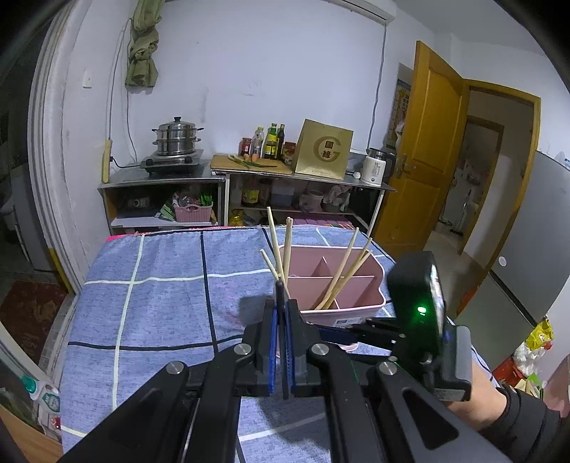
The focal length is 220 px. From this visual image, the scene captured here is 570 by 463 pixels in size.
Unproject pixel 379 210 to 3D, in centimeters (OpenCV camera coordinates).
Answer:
(74.0, -29.6, 153.2)

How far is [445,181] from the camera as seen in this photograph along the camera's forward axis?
1537 mm

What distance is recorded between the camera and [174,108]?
1.124m

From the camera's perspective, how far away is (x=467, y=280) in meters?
1.864

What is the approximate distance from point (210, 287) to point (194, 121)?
1335mm

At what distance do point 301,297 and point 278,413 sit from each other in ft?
0.542

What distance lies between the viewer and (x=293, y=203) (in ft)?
5.272

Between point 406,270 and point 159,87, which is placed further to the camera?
point 159,87

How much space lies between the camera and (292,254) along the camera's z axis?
12.30 inches

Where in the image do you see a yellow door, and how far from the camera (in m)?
(420, 142), 1.255 m

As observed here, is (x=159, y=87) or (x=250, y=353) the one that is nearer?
(x=250, y=353)

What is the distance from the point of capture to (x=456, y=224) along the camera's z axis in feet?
10.286

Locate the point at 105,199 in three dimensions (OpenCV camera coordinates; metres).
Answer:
(-0.994, -0.282, 0.912)

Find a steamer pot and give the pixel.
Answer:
[176, 137]

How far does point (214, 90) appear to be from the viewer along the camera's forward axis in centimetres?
113.1

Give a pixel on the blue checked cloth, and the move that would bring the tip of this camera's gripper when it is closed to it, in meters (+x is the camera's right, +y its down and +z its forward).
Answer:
(160, 303), offset (-0.217, 0.061, 0.208)

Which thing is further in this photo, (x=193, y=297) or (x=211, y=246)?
(x=211, y=246)

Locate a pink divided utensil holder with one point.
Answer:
(370, 303)

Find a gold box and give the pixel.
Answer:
(324,150)

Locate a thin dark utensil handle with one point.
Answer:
[280, 290]

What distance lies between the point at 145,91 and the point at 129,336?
156.5cm

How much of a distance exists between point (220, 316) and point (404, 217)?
172.9cm

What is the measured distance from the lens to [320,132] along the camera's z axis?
3.424ft
